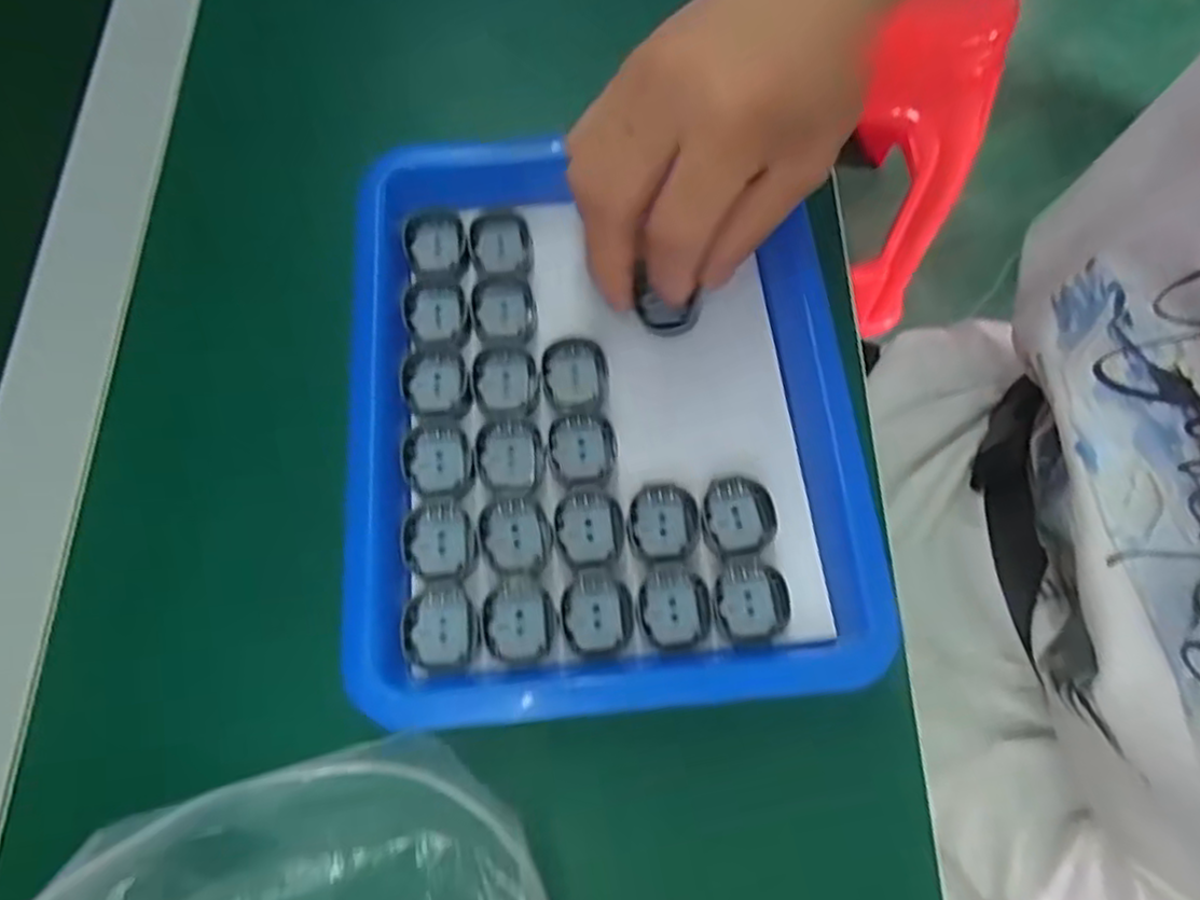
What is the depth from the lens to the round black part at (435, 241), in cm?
30.4
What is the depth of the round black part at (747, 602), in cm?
25.3
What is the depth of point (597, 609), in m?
0.250
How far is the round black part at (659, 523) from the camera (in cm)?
26.4
